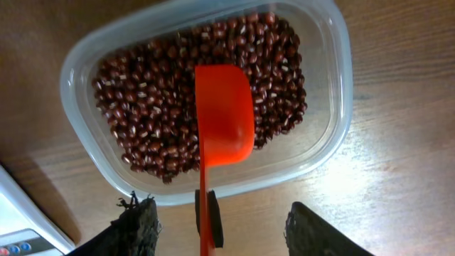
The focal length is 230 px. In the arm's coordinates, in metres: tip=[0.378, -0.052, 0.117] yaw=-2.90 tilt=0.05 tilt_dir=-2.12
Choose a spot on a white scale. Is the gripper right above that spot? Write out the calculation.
White scale: at (32, 237)
Spot straight below the gripper: (221, 112)
Error right in the image ≈ -0.202 m
Error up in the image ≈ -0.136 m
Image right, in the arm's axes = (cos(yaw), sin(yaw)) = (cos(-2.90), sin(-2.90)) = (-0.971, -0.239)
Image up, in the arm's axes = (-sin(yaw), cos(yaw)) = (0.239, -0.971)
Move = error right * image right + error up * image up = -0.202 * (-0.971, -0.239) + (-0.136) * (0.239, -0.971) = (0.164, 0.180) m
Target = tip + move = (0.378, -0.052) + (0.164, 0.180) = (0.542, 0.128) m
Length of the move = sqrt(0.164^2 + 0.180^2) = 0.244 m
Lined up (within 0.02 m)? 0.244 >= 0.02, so no
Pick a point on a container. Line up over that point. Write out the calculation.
Container: at (329, 114)
Spot straight below the gripper: (221, 112)
Error right in the image ≈ 0.065 m
Error up in the image ≈ 0.022 m
Image right, in the arm's axes = (cos(yaw), sin(yaw)) = (cos(-2.90), sin(-2.90)) = (-0.971, -0.239)
Image up, in the arm's axes = (-sin(yaw), cos(yaw)) = (0.239, -0.971)
Move = error right * image right + error up * image up = 0.065 * (-0.971, -0.239) + 0.022 * (0.239, -0.971) = (-0.058, -0.037) m
Target = tip + move = (0.378, -0.052) + (-0.058, -0.037) = (0.320, -0.089) m
Length of the move = sqrt((-0.058)^2 + (-0.037)^2) = 0.069 m
Lined up to begin with (within 0.02 m)? 0.069 >= 0.02, so no
